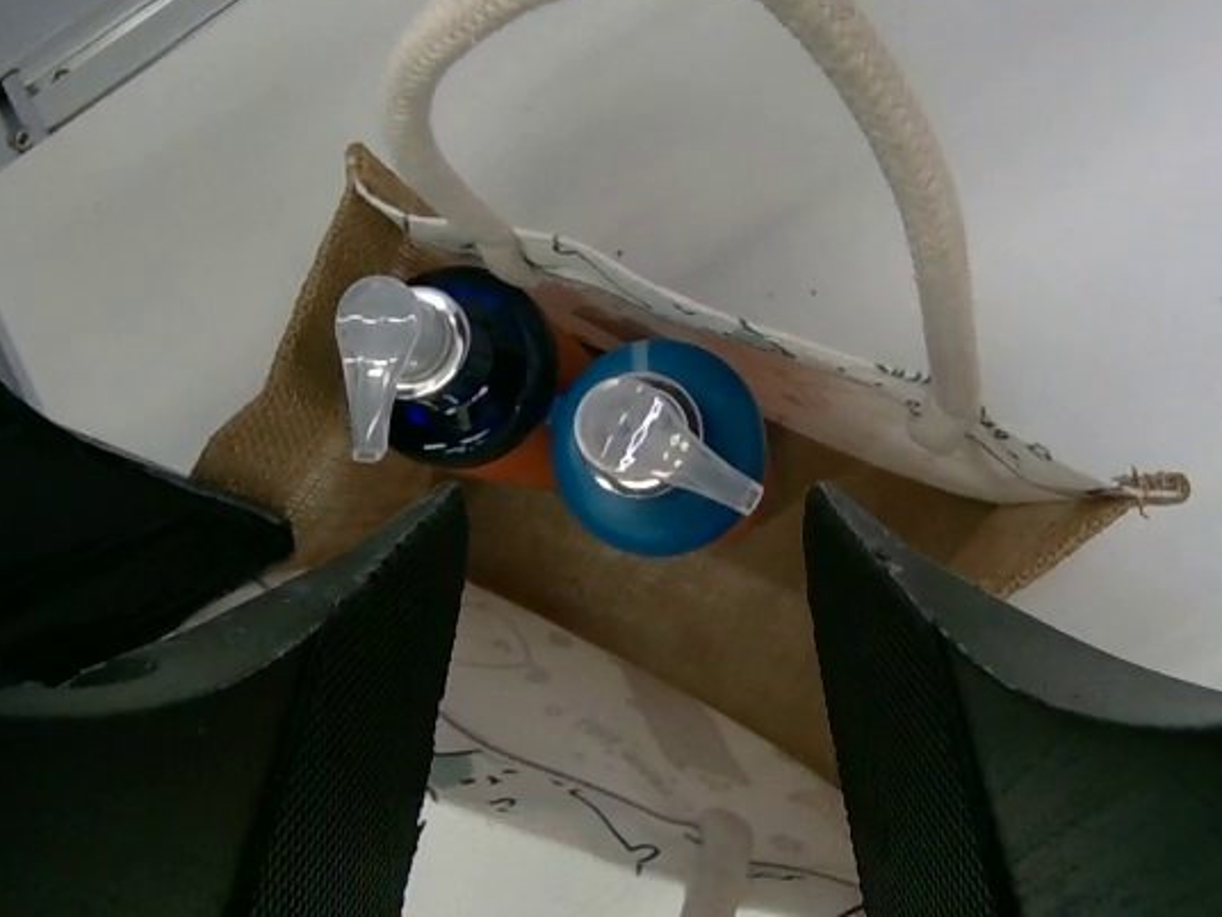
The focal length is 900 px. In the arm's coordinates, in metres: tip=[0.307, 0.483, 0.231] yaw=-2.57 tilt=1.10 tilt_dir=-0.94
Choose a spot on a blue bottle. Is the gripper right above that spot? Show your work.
Blue bottle: at (657, 427)
Spot straight below the gripper: (670, 524)
Error right in the picture ~ -0.001 m
Error up in the picture ~ 0.019 m
Picture right, in the arm's axes = (cos(yaw), sin(yaw)) = (cos(-2.57), sin(-2.57)) = (-0.841, -0.541)
Picture up, in the arm's axes = (-sin(yaw), cos(yaw)) = (0.541, -0.841)
Move = error right * picture right + error up * picture up = -0.001 * (-0.841, -0.541) + 0.019 * (0.541, -0.841) = (0.011, -0.015) m
New position = tip + move = (0.307, 0.483) + (0.011, -0.015) = (0.318, 0.468) m
Distance to move = sqrt(0.011**2 + (-0.015)**2) = 0.019 m
Lined up (within 0.02 m)? 0.019 < 0.02, so yes
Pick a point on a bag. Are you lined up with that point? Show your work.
Bag: at (712, 621)
Spot straight below the gripper: (670, 524)
Error right in the picture ~ 0.003 m
Error up in the picture ~ -0.028 m
Picture right, in the arm's axes = (cos(yaw), sin(yaw)) = (cos(-2.57), sin(-2.57)) = (-0.841, -0.541)
Picture up, in the arm's axes = (-sin(yaw), cos(yaw)) = (0.541, -0.841)
Move = error right * picture right + error up * picture up = 0.003 * (-0.841, -0.541) + (-0.028) * (0.541, -0.841) = (-0.018, 0.022) m
New position = tip + move = (0.307, 0.483) + (-0.018, 0.022) = (0.289, 0.505) m
Distance to move = sqrt((-0.018)**2 + 0.022**2) = 0.028 m
Lined up (within 0.02 m)? 0.028 >= 0.02, so no
